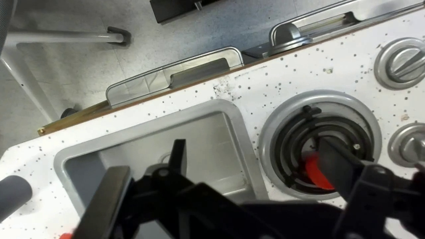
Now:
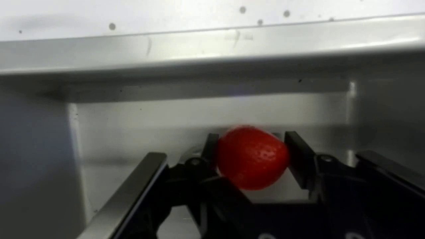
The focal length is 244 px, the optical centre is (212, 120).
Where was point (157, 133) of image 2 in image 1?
[143, 154]
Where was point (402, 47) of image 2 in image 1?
[206, 113]
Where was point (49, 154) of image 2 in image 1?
[99, 177]
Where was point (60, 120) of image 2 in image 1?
[98, 161]
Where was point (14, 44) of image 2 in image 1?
[77, 146]
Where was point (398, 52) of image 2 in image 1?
[208, 114]
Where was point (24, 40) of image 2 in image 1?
[79, 143]
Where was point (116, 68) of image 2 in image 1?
[114, 144]
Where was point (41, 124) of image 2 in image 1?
[91, 166]
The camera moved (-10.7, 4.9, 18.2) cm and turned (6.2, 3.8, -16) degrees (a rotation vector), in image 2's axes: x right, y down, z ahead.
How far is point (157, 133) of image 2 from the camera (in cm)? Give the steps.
Match in image 1: (143, 154)
Lens distortion: small
Without the rotation = (143, 154) rotated by (-6.2, -3.8, 16) degrees = (113, 158)
Disparity in x = 113 - 157 = -44 px
Pixels from centre = 113 - 212 = -99 px
Depth = (focal length * move right - pixels from centre * move ahead) / disparity = (244 * (-10.7) - (-99) * 18.2) / (-44) = (-2610.8 - (-1801.8)) / (-44) = -809 / (-44) = 18.4 cm
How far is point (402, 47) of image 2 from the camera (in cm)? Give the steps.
Match in image 1: (206, 113)
Lens distortion: small
Without the rotation = (206, 113) rotated by (-6.2, -3.8, 16) degrees = (188, 135)
Disparity in x = 188 - 402 = -214 px
Pixels from centre = 188 - 212 = -24 px
Depth = (focal length * move right - pixels from centre * move ahead) / disparity = (244 * (-10.7) - (-24) * 18.2) / (-214) = (-2610.8 - (-436.8)) / (-214) = -2174 / (-214) = 10.2 cm
